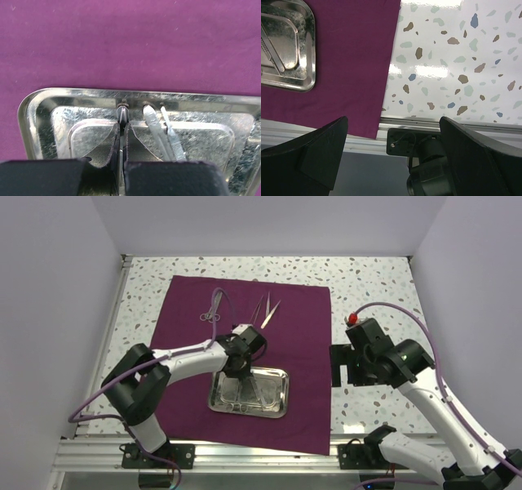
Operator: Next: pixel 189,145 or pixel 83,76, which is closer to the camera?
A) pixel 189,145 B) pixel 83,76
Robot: B
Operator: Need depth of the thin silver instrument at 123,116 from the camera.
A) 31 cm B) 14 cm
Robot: B
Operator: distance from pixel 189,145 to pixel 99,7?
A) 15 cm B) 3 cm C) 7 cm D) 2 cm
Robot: A
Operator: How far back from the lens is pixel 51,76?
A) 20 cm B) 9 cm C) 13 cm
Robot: C
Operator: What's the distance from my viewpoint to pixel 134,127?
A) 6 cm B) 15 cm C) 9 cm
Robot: B
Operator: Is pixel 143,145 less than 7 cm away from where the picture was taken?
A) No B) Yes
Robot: A
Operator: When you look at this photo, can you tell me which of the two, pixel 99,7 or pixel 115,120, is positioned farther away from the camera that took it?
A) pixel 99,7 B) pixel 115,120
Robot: B
